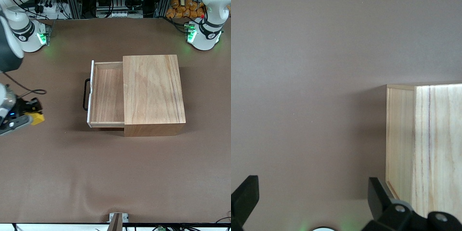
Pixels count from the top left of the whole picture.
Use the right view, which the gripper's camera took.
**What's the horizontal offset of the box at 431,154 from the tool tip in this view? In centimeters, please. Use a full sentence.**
Seen from the wrist camera, the box at 431,154 is offset from the fingertips by 25.1 centimetres to the right.

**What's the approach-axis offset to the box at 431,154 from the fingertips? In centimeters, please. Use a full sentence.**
The box at 431,154 lies ahead of the gripper tips, along the gripper axis, by 25.2 centimetres.

